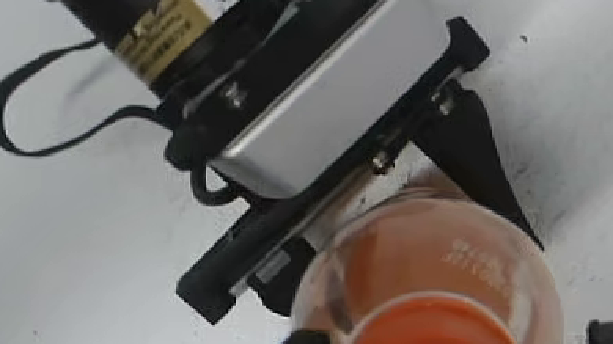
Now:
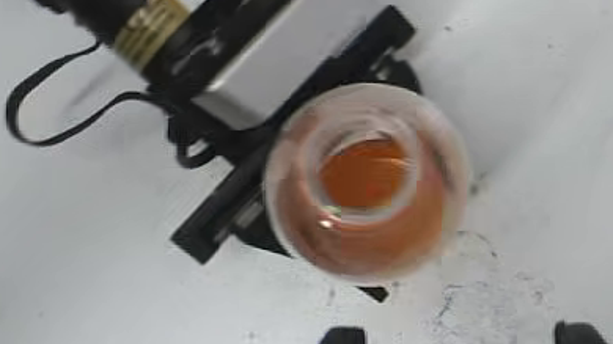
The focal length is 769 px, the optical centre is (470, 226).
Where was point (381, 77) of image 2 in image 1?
[443, 111]
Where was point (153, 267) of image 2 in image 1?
[157, 294]
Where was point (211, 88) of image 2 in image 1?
[228, 154]
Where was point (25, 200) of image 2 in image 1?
[14, 202]
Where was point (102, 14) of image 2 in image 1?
[102, 10]
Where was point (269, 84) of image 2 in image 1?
[304, 148]
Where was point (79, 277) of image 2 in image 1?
[71, 297]
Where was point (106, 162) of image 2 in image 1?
[109, 166]
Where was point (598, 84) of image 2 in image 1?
out of view
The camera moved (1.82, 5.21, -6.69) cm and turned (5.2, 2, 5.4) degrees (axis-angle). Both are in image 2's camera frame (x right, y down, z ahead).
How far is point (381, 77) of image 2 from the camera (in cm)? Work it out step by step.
Match in image 1: (443, 111)
Lens distortion: small
Without the rotation = (443, 111) rotated by (-5.2, -2, -5.4) degrees = (409, 186)
Disparity in y = 186 - 77 = 109 px
Pixels from centre = 186 - 226 = -40 px
Depth = (focal length * move down - pixels from centre * move ahead) / disparity = (769 * 5.21 - (-40) * (-6.69)) / 109 = (4006.49 - 267.6) / 109 = 3738.89 / 109 = 34.3 cm
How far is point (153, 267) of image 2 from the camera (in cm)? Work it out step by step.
Match in image 1: (157, 294)
Lens distortion: small
Without the rotation = (157, 294) rotated by (-5.2, -2, -5.4) degrees = (132, 398)
Disparity in y = 398 - 267 = 131 px
Pixels from centre = 398 - 226 = 172 px
Depth = (focal length * move down - pixels from centre * move ahead) / disparity = (769 * 5.21 - 172 * (-6.69)) / 131 = (4006.49 - (-1150.68)) / 131 = 5157.17 / 131 = 39.4 cm
